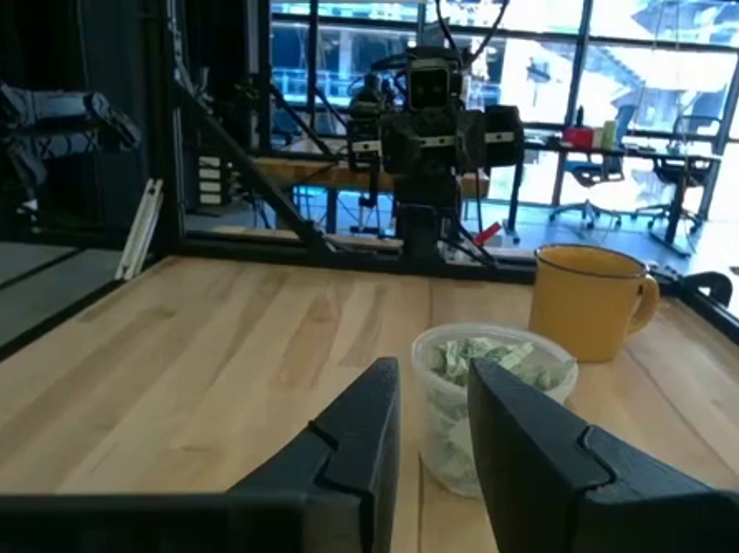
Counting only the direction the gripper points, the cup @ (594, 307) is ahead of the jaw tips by 38.1 centimetres.
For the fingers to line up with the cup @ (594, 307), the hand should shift 17.9 centimetres to the right.
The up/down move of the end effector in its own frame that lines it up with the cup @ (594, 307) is 13.6 centimetres down.
